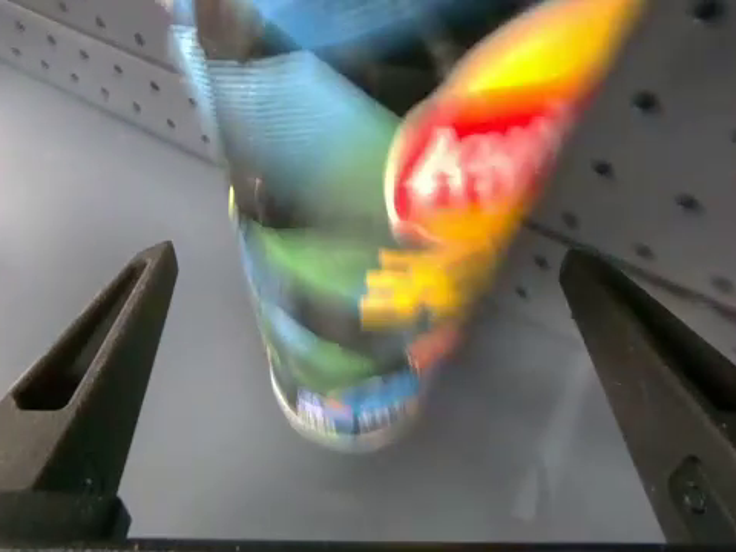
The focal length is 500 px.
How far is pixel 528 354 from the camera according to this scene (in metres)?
0.226

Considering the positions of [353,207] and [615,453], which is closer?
[353,207]

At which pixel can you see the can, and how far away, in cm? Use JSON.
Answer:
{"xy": [339, 293], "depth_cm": 10.0}

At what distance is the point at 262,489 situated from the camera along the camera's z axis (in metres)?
0.194

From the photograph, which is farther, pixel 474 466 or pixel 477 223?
pixel 474 466

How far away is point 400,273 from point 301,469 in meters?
0.132

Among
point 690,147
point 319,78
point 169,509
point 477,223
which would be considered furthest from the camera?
point 169,509

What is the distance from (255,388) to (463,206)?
0.159m

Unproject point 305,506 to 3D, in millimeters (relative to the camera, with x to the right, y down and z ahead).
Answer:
(-24, 88, 191)

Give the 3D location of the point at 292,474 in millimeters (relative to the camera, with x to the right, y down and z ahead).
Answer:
(-30, 78, 197)

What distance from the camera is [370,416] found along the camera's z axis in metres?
0.153

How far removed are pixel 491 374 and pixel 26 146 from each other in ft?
0.998

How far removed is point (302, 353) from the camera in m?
0.125

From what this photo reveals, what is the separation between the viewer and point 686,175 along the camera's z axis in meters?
0.136

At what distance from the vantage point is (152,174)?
0.287 meters

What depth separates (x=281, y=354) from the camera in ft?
0.445

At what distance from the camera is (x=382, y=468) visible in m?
0.199

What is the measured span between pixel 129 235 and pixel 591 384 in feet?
0.777
